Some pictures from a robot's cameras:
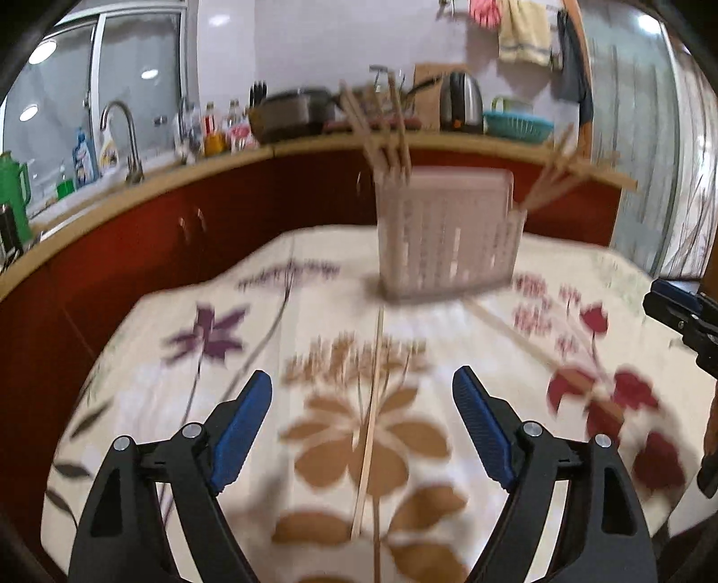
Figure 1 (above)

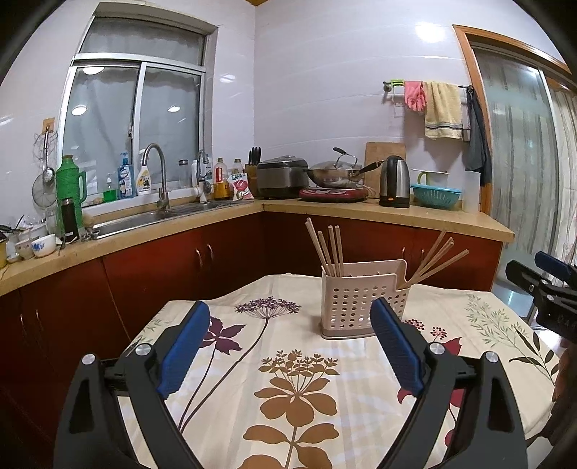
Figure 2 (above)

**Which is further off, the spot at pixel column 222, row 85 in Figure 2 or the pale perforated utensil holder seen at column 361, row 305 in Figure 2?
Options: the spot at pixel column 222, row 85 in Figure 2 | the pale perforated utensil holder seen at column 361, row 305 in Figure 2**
the spot at pixel column 222, row 85 in Figure 2

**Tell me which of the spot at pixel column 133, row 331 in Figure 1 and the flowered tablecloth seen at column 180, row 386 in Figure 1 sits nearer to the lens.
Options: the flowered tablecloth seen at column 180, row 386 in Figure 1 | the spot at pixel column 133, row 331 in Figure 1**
the flowered tablecloth seen at column 180, row 386 in Figure 1

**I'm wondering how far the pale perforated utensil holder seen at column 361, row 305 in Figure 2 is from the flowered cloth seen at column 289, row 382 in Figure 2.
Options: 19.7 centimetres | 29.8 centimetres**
19.7 centimetres

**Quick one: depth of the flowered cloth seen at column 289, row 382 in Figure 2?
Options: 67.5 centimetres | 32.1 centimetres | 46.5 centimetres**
32.1 centimetres

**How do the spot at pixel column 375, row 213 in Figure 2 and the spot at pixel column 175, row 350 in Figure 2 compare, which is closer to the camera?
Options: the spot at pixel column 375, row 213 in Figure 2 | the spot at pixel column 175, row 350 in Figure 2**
the spot at pixel column 175, row 350 in Figure 2

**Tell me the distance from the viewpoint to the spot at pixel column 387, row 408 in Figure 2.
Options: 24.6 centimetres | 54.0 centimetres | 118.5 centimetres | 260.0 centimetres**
24.6 centimetres

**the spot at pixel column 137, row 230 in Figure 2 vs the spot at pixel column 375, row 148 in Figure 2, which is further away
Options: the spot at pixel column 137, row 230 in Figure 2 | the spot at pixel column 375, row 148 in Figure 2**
the spot at pixel column 375, row 148 in Figure 2

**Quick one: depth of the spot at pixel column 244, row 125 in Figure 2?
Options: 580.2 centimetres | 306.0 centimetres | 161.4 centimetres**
161.4 centimetres

